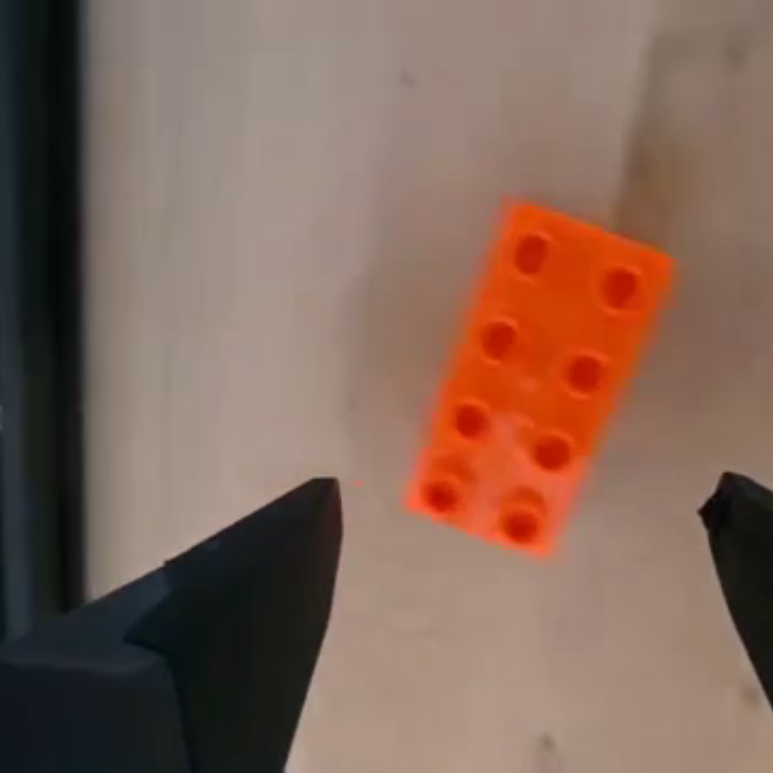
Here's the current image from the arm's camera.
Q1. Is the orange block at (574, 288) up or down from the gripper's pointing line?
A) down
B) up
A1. B) up

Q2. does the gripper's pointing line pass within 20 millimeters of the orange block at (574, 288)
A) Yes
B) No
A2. B) No

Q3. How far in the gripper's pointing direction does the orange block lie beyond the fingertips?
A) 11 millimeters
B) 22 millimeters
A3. A) 11 millimeters

